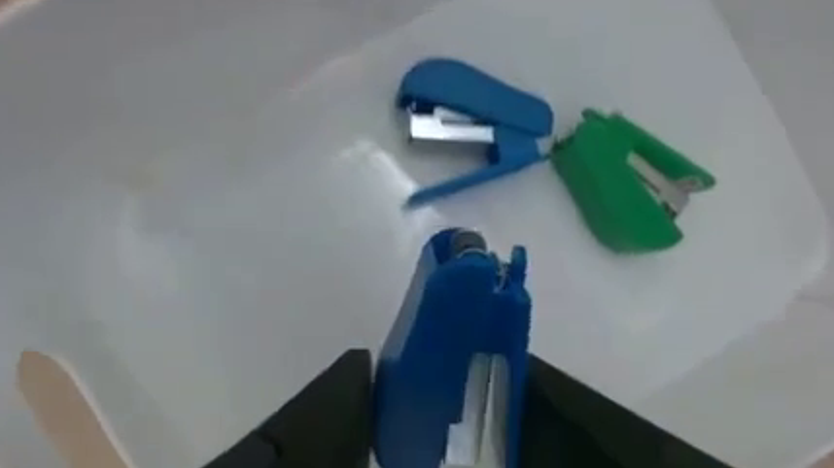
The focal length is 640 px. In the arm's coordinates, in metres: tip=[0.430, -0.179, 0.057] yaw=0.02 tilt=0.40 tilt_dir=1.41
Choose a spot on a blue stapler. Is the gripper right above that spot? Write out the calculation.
Blue stapler: at (453, 354)
Spot straight below the gripper: (444, 380)
Error right in the picture ≈ -0.001 m
Error up in the picture ≈ 0.006 m
Picture right, in the arm's axes = (cos(yaw), sin(yaw)) = (cos(0.02), sin(0.02)) = (1.000, 0.020)
Picture up, in the arm's axes = (-sin(yaw), cos(yaw)) = (-0.020, 1.000)
Move = error right × picture right + error up × picture up = -0.001 × (1.000, 0.020) + 0.006 × (-0.020, 1.000) = (-0.001, 0.006) m
Goal = tip + move = (0.430, -0.179) + (-0.001, 0.006) = (0.429, -0.173) m
Length of the move = √((-0.001)² + 0.006²) = 0.006 m
Lined up (within 0.02 m)? 0.006 < 0.02, so yes
